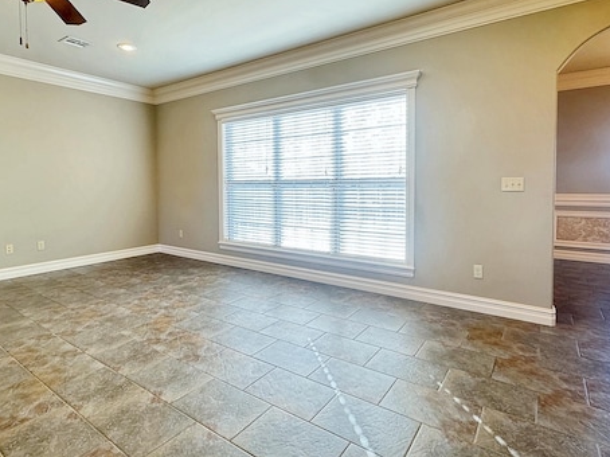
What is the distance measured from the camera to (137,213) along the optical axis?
19.0 ft

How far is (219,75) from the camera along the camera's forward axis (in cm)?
472

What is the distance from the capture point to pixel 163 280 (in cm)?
437

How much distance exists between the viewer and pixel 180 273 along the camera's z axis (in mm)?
4675

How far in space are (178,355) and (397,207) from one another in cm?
244

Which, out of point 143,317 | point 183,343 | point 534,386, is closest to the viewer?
point 534,386

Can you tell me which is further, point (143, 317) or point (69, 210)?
point (69, 210)

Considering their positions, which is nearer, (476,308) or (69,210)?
(476,308)

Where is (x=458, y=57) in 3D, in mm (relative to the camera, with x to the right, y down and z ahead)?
(1453, -1629, 2996)

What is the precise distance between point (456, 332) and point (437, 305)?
599 millimetres

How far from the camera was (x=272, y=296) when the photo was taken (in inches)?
146

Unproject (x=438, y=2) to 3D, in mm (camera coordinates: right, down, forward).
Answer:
(1204, -2049, 2815)

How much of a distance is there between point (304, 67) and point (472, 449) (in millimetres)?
3882

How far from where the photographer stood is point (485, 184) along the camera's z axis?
9.95 ft

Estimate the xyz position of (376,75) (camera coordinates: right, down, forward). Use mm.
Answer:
(774, -1656, 3446)

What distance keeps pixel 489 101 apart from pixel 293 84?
2.27 m

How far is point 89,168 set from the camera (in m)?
5.09

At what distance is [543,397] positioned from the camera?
6.42 feet

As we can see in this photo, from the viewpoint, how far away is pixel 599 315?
3.09 m

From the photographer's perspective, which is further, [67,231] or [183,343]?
[67,231]

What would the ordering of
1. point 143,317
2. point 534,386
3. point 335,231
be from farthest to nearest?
1. point 335,231
2. point 143,317
3. point 534,386

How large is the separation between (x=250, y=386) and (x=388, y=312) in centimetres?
157

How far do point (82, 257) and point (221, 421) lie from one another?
14.6 feet
